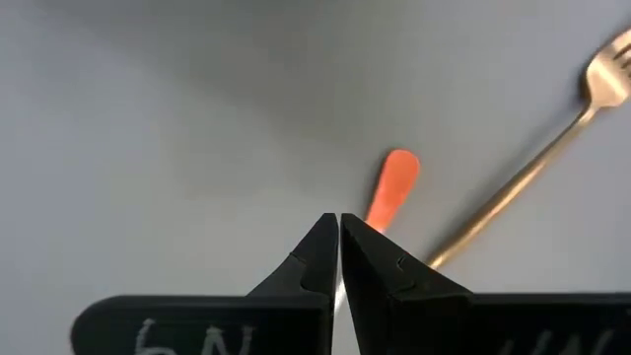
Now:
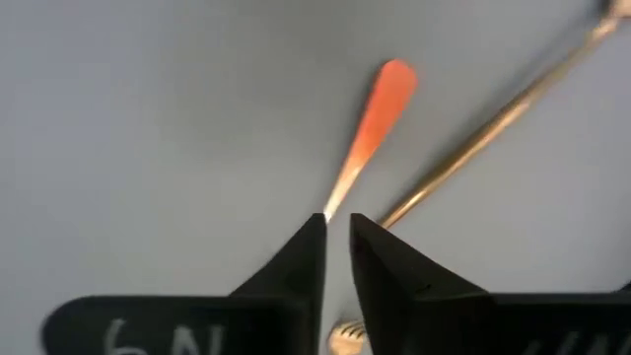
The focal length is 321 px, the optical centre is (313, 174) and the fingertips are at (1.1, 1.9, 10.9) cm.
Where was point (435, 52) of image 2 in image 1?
[436, 141]
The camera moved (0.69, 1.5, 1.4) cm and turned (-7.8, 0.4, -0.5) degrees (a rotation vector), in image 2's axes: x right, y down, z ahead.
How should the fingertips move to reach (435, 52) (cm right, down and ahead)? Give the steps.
In image 1: (436, 141)
Lens distortion: small
Without the rotation = (436, 141) rotated by (7.8, -0.4, 0.5) degrees = (437, 97)
Disparity in y = 97 - 52 = 45 px
Pixels from centre = 97 - 174 = -77 px
Depth = (focal length * move down - pixels from centre * move ahead) / disparity = (321 * 1.5 - (-77) * 1.4) / 45 = (481.5 - (-107.8)) / 45 = 589.3 / 45 = 13.1 cm
Right of the camera = (x - centre x) * depth / focal length = (435 - 313) * 13.1 / 321 = 5.0 cm
Down from the camera = (y - centre y) * depth / focal length = (52 - 174) * 13.1 / 321 = -5.0 cm
From the fingertips = (right, down, depth) - fingertips = (5.0, -5.0, 13.1) - (1.1, 1.9, 10.9) = (3.9, -6.9, 2.2) cm
Between the fingers? no
